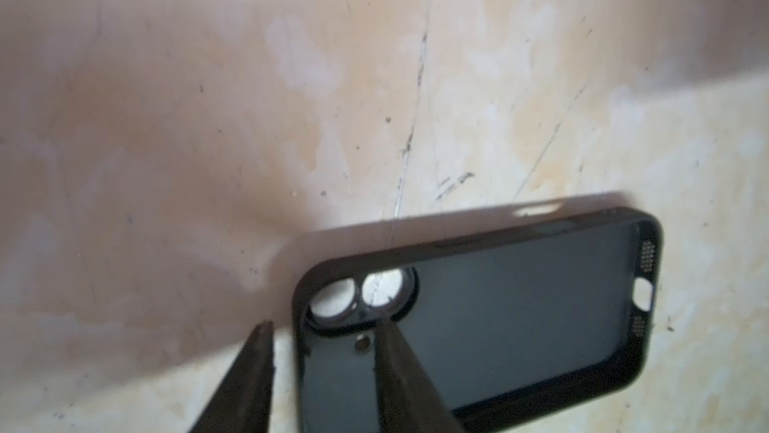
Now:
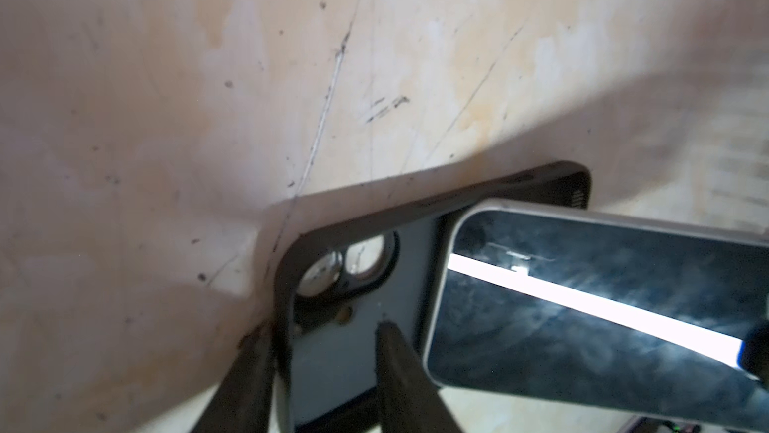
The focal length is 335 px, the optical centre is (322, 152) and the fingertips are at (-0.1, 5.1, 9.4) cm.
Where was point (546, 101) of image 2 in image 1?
[631, 144]
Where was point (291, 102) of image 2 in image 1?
[371, 196]
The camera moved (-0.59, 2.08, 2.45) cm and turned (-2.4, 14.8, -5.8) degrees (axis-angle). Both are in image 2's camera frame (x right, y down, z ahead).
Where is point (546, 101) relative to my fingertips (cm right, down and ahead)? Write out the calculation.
Match in image 1: (631, 144)
Lens distortion: small
Without the rotation = (631, 144) rotated by (2.4, -14.8, 5.8) degrees = (499, 155)
Shift in y = 155 - 101 = 54 px
Pixels from centre = 155 - 152 = 3 px
Depth = (focal length × move down - pixels from centre × move ahead) / shift = (335 × 2.08 - 3 × 2.45) / 54 = (696.8 - 7.35) / 54 = 689.45 / 54 = 12.8 cm
Right of the camera ≈ 8.6 cm
Down from the camera ≈ -1.8 cm
From the fingertips = (right, down, depth) - fingertips = (8.6, -1.8, 12.8) - (-0.1, 5.1, 9.4) = (8.7, -6.9, 3.4) cm
Would the fingertips close on that exact spot? no
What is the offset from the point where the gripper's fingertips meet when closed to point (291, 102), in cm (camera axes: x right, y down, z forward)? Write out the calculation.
Match in image 1: (371, 196)
Lens distortion: small, but non-square pixels can throw off triangulation
Depth ≈ 8.5 cm
Right of the camera = (x - centre x) × depth / focal length = (291 - 322) × 8.5 / 335 = -0.8 cm
Down from the camera = (y - centre y) × depth / focal length = (102 - 152) × 8.5 / 335 = -1.3 cm
From the fingertips = (right, down, depth) - fingertips = (-0.8, -1.3, 8.5) - (-0.1, 5.1, 9.4) = (-0.7, -6.4, -0.9) cm
Would the fingertips close on that exact spot? no
